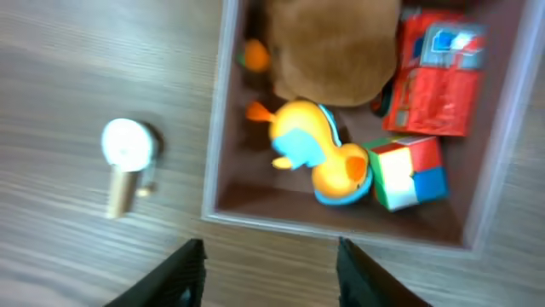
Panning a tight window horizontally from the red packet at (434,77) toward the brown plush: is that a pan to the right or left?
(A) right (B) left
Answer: B
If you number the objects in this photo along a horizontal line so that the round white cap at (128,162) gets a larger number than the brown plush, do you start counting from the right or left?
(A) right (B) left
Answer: A
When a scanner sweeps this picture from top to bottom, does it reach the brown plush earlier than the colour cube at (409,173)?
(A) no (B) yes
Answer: B
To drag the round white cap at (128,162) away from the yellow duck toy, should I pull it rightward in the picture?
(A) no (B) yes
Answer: A
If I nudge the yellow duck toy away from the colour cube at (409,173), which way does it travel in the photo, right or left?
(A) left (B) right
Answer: A
